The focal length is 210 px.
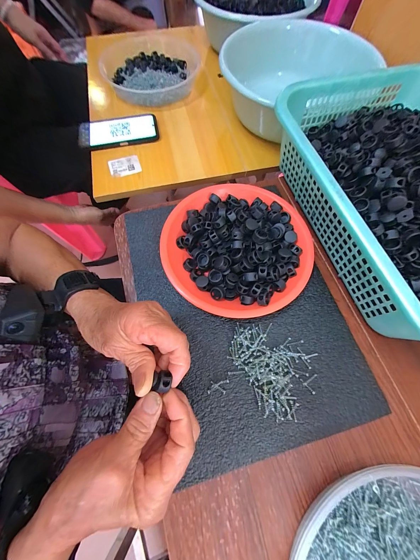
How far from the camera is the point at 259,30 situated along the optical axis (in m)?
0.458

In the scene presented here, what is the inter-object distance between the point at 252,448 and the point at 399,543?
13.4 cm

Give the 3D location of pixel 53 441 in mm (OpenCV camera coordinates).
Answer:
(-173, 178, 233)

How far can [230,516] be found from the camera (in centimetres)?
20.6

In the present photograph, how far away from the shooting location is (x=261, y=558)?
0.195m

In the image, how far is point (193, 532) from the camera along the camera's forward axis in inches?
7.92

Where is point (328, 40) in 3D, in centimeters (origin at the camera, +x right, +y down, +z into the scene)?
(24.5, -49.6, 43.6)

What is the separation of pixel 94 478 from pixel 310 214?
368 millimetres

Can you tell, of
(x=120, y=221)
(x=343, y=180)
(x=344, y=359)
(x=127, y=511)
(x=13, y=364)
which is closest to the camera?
(x=127, y=511)

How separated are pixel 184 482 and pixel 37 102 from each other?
0.785 m

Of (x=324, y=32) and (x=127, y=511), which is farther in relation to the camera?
(x=324, y=32)

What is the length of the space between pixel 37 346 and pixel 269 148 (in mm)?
506

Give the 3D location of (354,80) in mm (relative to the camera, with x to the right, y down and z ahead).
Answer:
(217, -300, 316)

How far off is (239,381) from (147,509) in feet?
0.425

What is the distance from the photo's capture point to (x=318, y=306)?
0.897 ft

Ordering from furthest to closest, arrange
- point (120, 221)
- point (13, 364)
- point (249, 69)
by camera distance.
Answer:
1. point (249, 69)
2. point (120, 221)
3. point (13, 364)

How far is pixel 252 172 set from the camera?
0.431 meters

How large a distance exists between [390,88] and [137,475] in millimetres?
589

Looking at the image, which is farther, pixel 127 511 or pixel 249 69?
pixel 249 69

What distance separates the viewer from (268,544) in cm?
19.7

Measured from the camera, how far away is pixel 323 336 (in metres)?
0.259

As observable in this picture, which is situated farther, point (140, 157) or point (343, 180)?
point (140, 157)

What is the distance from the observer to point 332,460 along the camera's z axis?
22.3 centimetres
